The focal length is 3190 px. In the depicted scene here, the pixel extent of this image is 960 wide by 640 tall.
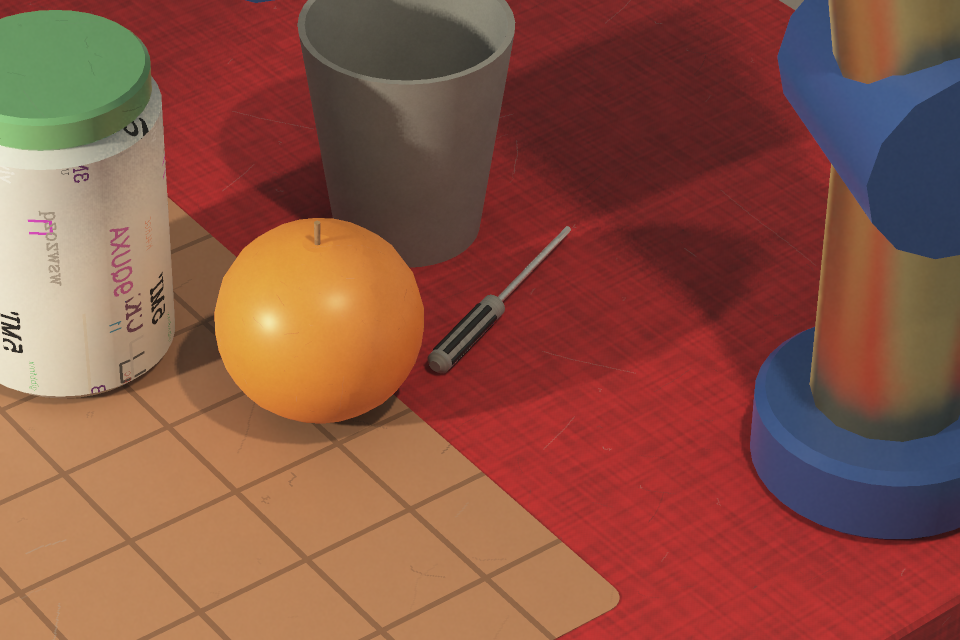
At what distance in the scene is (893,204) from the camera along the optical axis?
113.6cm

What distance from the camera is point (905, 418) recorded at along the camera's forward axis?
1222mm

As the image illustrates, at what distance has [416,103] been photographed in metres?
1.303

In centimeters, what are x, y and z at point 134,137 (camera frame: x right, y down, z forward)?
(-13.4, -7.1, 123.5)

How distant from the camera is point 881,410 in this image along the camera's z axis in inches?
48.07

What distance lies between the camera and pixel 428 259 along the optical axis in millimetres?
1369

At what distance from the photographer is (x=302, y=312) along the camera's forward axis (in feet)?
4.057

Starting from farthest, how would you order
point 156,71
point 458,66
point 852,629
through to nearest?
point 156,71 > point 458,66 > point 852,629

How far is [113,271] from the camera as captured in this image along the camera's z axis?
126.0 cm

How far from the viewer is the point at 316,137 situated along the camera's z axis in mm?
1446

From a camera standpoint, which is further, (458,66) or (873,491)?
(458,66)

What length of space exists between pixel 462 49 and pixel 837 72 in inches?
10.45

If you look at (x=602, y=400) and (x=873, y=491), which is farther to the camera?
(x=602, y=400)

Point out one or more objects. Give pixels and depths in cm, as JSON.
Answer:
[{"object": "screwdriver", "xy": [480, 319], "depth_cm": 132.6}]

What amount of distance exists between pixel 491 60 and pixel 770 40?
0.803 feet

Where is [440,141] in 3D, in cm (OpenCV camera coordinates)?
(-1.6, -7.4, 132.1)

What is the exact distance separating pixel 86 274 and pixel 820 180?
1.161 feet

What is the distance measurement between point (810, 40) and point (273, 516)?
0.918 ft
